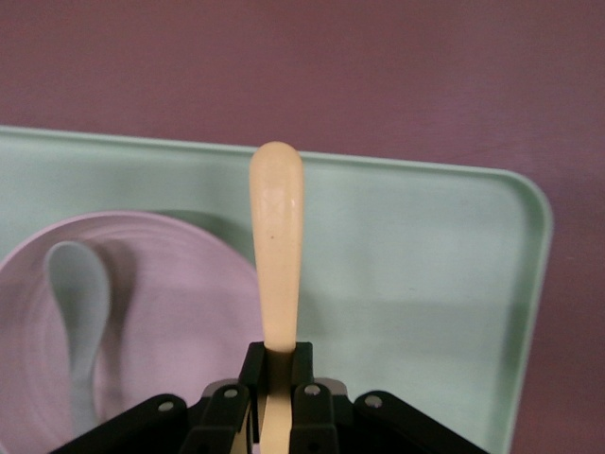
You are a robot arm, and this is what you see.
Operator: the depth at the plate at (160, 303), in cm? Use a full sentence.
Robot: The distance from the camera to the plate at (160, 303) is 23.0 centimeters.
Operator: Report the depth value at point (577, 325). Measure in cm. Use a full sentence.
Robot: The z-distance from the camera to point (577, 325) is 23.0 centimeters.
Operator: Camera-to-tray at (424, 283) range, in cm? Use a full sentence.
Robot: In camera coordinates, the tray at (424, 283) has a depth of 22.6 centimeters.
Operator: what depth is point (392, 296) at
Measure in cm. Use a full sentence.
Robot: The distance from the camera to point (392, 296) is 22.8 centimeters.
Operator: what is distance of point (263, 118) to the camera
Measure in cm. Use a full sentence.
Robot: In this image, the depth of point (263, 118) is roughly 21.7 centimeters.
